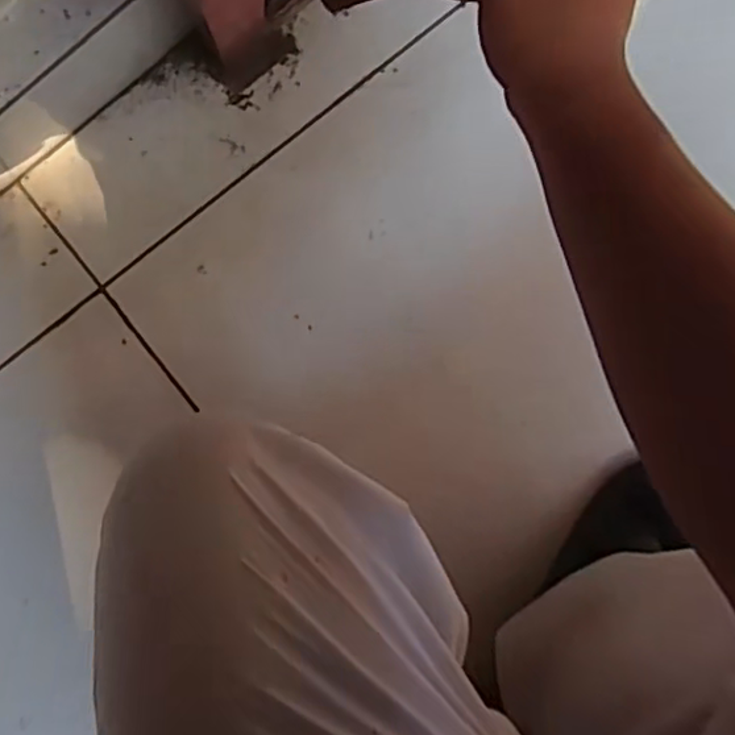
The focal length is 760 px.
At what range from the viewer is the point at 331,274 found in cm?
63.5

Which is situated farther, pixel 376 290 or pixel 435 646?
pixel 376 290

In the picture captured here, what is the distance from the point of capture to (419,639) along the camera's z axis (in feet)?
1.543

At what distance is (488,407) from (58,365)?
0.364m

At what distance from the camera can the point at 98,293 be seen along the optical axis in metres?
0.612

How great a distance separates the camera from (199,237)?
0.610 metres

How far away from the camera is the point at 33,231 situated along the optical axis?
588mm

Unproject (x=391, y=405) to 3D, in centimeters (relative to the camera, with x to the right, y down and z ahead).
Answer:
(1.6, 2.7, 67.3)

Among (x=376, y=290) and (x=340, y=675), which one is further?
(x=376, y=290)

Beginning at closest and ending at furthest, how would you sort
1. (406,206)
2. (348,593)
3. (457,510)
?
(348,593), (406,206), (457,510)

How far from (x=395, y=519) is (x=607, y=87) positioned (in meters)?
0.275

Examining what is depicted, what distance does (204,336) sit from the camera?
63.1 centimetres

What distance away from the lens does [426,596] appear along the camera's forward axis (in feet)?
1.655

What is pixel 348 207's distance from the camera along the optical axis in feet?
2.036

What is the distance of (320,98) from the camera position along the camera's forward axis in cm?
58.9

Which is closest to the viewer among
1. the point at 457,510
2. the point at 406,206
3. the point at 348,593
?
the point at 348,593

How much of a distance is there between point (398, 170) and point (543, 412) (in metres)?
0.231

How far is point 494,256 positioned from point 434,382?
11.6cm

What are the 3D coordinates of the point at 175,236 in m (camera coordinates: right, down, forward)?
(-0.158, -0.109, 0.608)

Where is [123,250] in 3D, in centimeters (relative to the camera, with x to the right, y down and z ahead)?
(-20.3, -9.7, 60.6)

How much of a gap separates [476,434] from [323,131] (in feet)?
0.926

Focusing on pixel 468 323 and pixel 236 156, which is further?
pixel 468 323

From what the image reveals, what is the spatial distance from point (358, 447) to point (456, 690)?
9.27 inches
